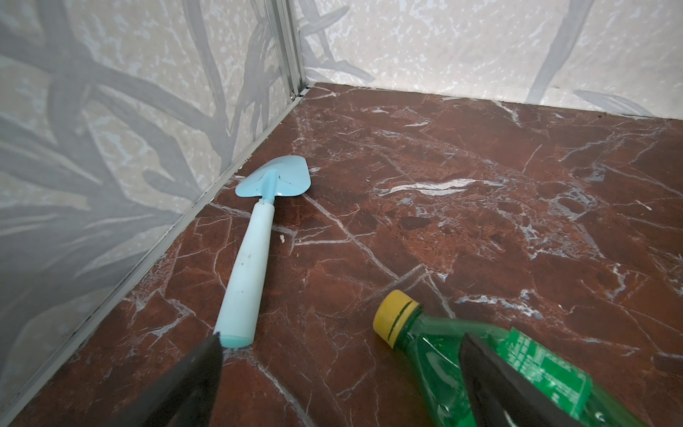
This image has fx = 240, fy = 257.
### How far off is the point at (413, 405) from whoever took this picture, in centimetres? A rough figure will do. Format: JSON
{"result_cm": 14}

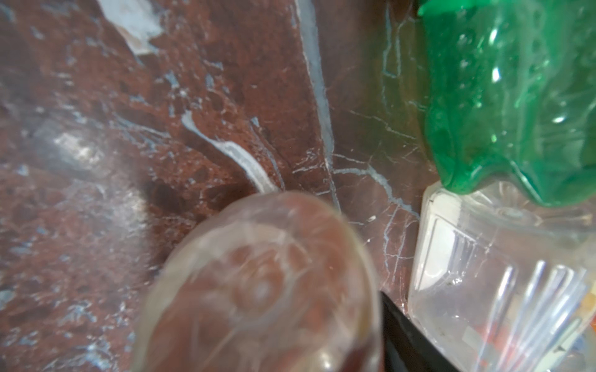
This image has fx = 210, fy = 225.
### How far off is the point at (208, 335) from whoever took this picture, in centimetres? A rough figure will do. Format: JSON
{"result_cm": 6}

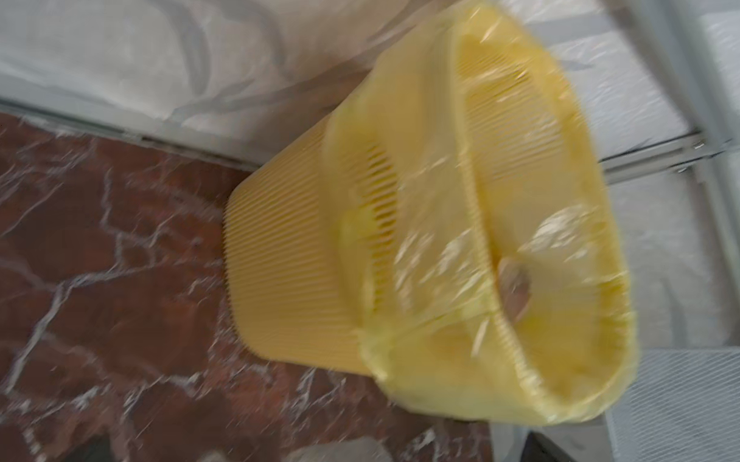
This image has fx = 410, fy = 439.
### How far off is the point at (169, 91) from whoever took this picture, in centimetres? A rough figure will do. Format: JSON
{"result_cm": 39}

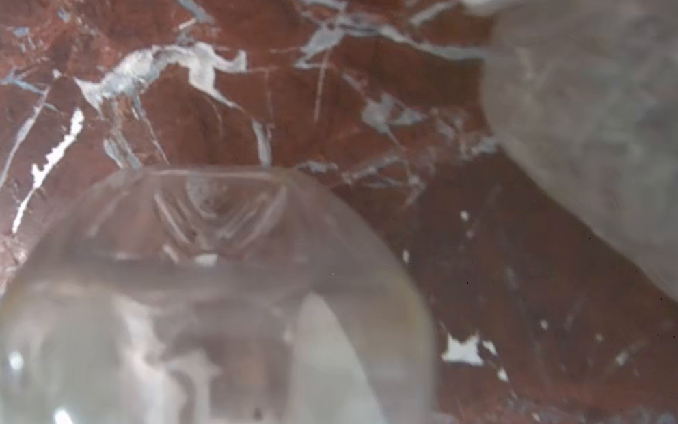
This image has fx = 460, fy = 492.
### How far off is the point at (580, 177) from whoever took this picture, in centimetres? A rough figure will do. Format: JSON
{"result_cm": 11}

